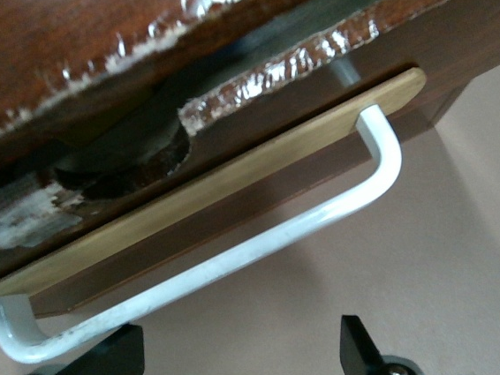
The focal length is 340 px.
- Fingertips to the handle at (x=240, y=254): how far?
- 5.8 cm
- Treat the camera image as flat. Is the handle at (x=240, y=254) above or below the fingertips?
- above
